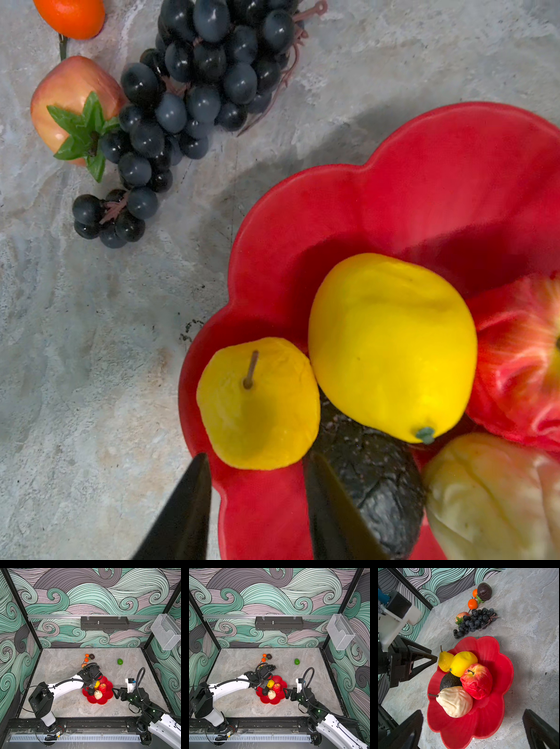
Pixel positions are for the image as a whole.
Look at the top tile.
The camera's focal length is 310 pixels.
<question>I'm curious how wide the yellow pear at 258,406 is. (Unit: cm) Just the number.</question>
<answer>5.2</answer>
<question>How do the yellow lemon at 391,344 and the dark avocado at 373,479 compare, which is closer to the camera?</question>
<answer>yellow lemon</answer>
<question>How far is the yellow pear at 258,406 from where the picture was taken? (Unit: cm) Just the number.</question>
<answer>12.3</answer>
